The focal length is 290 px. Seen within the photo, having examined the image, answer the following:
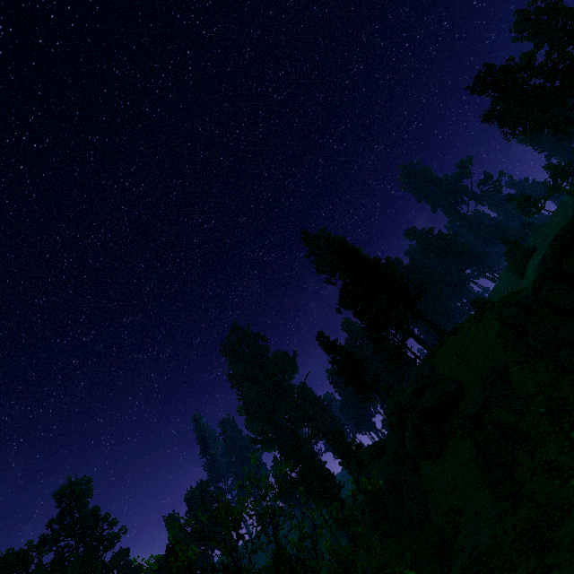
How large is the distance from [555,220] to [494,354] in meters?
58.4

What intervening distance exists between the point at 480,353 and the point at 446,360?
3.12m

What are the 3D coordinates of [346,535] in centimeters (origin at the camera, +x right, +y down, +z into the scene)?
(1374, 5734, 6612)

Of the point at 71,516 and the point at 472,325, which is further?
the point at 71,516

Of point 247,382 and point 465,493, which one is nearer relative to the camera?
point 465,493

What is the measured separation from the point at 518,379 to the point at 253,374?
69.9 meters

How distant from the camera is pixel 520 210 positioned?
67.6m

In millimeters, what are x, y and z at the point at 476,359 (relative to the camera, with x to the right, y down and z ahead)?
(12517, 4764, 18938)

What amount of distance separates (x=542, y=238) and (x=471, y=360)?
55.6m

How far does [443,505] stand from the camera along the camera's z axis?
2030 cm

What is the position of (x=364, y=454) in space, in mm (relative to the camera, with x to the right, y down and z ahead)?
(10263, 22129, 37969)

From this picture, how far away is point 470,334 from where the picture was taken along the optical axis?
20.6 metres

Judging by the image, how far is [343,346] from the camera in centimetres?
4462

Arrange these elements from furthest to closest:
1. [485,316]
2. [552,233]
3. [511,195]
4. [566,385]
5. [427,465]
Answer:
[511,195] → [552,233] → [427,465] → [485,316] → [566,385]

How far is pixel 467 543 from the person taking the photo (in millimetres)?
15758

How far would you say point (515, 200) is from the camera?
223 feet

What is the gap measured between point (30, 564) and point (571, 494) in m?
92.0

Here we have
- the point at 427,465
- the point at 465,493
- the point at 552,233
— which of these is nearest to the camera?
the point at 465,493

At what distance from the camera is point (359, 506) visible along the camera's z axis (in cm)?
1004

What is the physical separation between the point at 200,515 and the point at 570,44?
9834cm

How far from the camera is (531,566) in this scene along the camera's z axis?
11391 mm

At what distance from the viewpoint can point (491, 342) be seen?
18.7m

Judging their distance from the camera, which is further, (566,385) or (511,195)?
(511,195)
